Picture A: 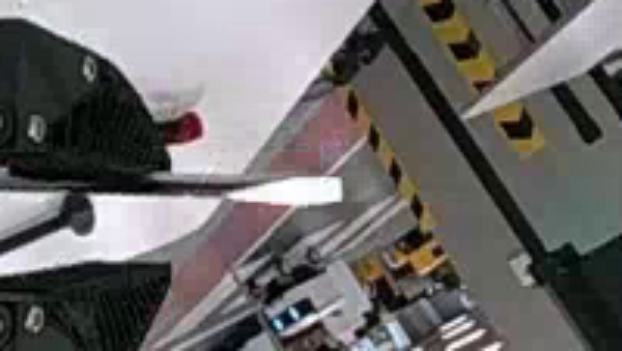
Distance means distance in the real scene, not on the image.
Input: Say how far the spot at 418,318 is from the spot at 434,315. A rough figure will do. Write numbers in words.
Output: Thirty-two centimetres.
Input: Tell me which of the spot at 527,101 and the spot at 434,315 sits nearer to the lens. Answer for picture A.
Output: The spot at 527,101.
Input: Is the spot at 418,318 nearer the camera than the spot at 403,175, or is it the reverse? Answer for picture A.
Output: The spot at 403,175.
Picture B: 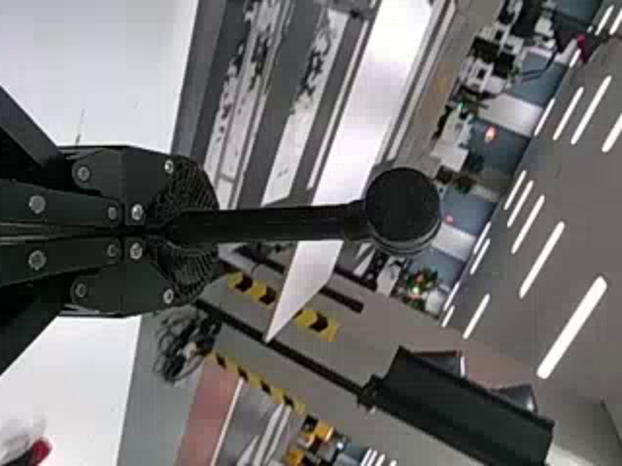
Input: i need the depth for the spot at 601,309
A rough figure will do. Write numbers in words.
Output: Three hundred fifty-one centimetres.
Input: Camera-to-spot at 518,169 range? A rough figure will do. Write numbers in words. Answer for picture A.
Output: Two hundred sixty-one centimetres.
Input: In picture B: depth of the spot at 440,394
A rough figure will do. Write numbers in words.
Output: One hundred seventy-five centimetres.
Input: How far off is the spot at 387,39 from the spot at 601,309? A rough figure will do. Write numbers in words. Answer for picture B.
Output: Three hundred fifty-five centimetres.
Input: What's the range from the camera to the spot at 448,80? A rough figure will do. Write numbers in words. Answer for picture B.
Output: Six hundred eighty-eight centimetres.
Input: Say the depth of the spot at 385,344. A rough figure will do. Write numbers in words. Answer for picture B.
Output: Two hundred sixty-nine centimetres.
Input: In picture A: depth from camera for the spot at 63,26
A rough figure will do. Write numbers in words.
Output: Forty-three centimetres.
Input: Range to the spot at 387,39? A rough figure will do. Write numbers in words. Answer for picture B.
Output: One hundred eighteen centimetres.
